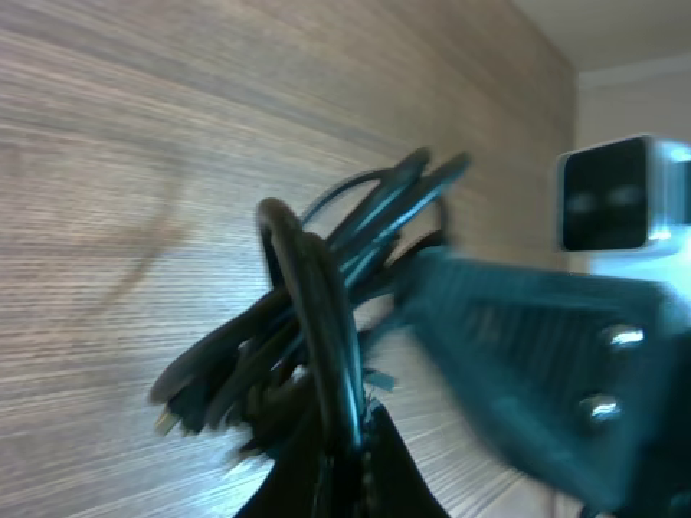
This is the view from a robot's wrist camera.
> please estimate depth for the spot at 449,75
Its depth is about 484 millimeters.
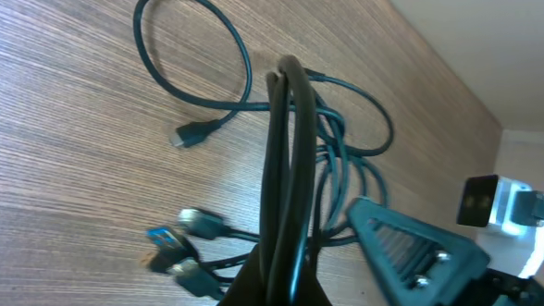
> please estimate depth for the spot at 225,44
Its depth is about 309 millimeters.
